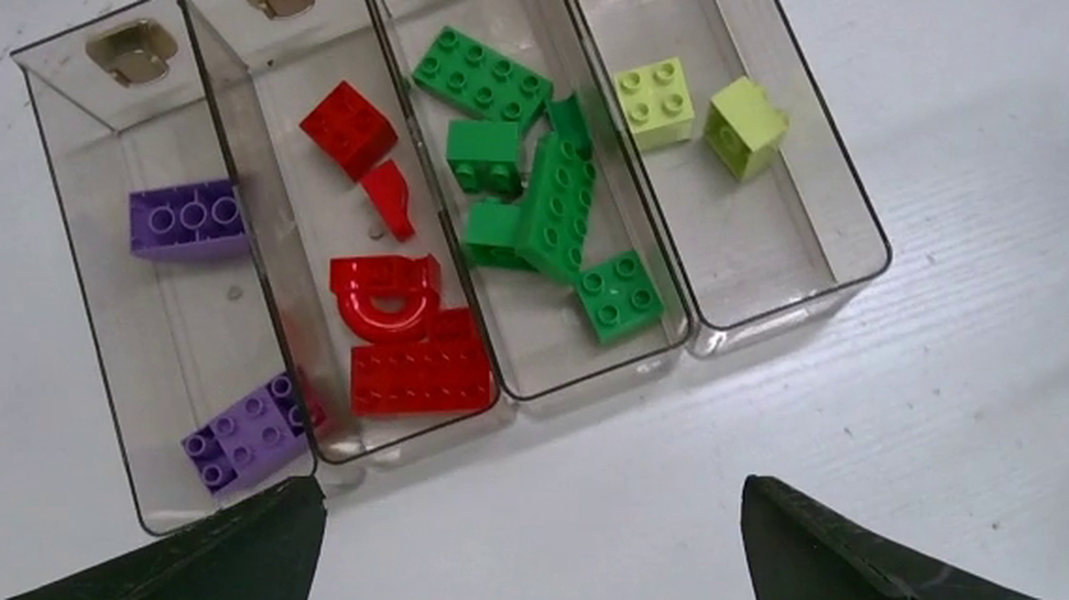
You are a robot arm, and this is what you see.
- grip width for the small green lego near x=747, y=128: 0.04 metres
- camera depth of the green brick near x=467, y=74: 0.35 metres
- distance from the small green lego near x=747, y=128 to the green brick near x=467, y=74: 0.14 metres
